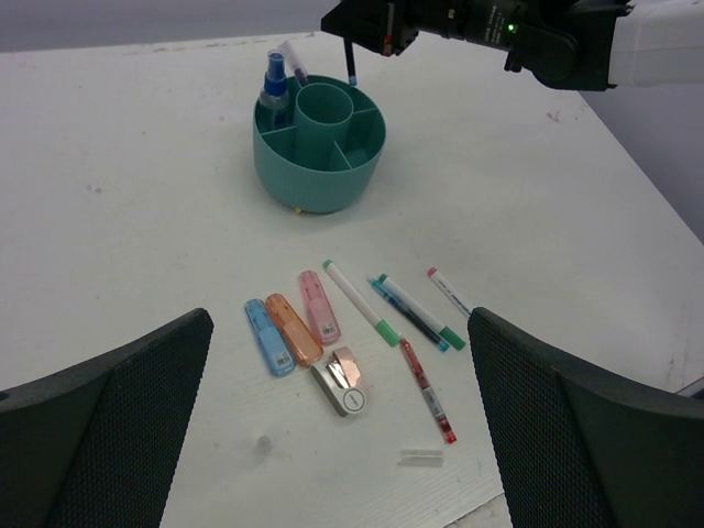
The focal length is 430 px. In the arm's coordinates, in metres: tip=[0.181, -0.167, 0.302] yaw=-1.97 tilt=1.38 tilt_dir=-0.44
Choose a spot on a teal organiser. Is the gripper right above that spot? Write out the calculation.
Teal organiser: at (301, 154)
Spot straight below the gripper: (286, 452)
Gap right in the image ≈ -0.010 m (measured in the arm's xy plane; from this camera angle, the point appears right of the landing spot)
Gap up in the image ≈ 0.303 m
Image right, in the arm's axes = (cos(yaw), sin(yaw)) = (cos(-1.97), sin(-1.97)) = (-0.389, -0.921)
Image up, in the arm's axes = (-sin(yaw), cos(yaw)) = (0.921, -0.389)
Move = gap right * image right + gap up * image up = -0.010 * (-0.389, -0.921) + 0.303 * (0.921, -0.389) = (0.283, -0.109) m
New position = tip + move = (0.181, -0.167) + (0.283, -0.109) = (0.464, -0.276) m
Length of the move = sqrt(0.283^2 + (-0.109)^2) = 0.303 m
Lined up (within 0.02 m)? 0.303 >= 0.02, so no
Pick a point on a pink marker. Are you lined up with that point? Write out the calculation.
Pink marker: at (321, 316)
Spot straight below the gripper: (286, 452)
Gap right in the image ≈ 0.026 m
Gap up in the image ≈ 0.133 m
Image right, in the arm's axes = (cos(yaw), sin(yaw)) = (cos(-1.97), sin(-1.97)) = (-0.389, -0.921)
Image up, in the arm's axes = (-sin(yaw), cos(yaw)) = (0.921, -0.389)
Move = gap right * image right + gap up * image up = 0.026 * (-0.389, -0.921) + 0.133 * (0.921, -0.389) = (0.112, -0.076) m
New position = tip + move = (0.181, -0.167) + (0.112, -0.076) = (0.293, -0.243) m
Length of the move = sqrt(0.112^2 + (-0.076)^2) = 0.135 m
Lined up (within 0.02 m)? 0.135 >= 0.02, so no
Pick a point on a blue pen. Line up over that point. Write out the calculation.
Blue pen: at (275, 351)
Spot straight below the gripper: (286, 452)
Gap right in the image ≈ -0.019 m
Gap up in the image ≈ 0.091 m
Image right, in the arm's axes = (cos(yaw), sin(yaw)) = (cos(-1.97), sin(-1.97)) = (-0.389, -0.921)
Image up, in the arm's axes = (-sin(yaw), cos(yaw)) = (0.921, -0.389)
Move = gap right * image right + gap up * image up = -0.019 * (-0.389, -0.921) + 0.091 * (0.921, -0.389) = (0.091, -0.018) m
New position = tip + move = (0.181, -0.167) + (0.091, -0.018) = (0.272, -0.185) m
Length of the move = sqrt(0.091^2 + (-0.018)^2) = 0.093 m
Lined up already (within 0.02 m)? 0.093 >= 0.02, so no
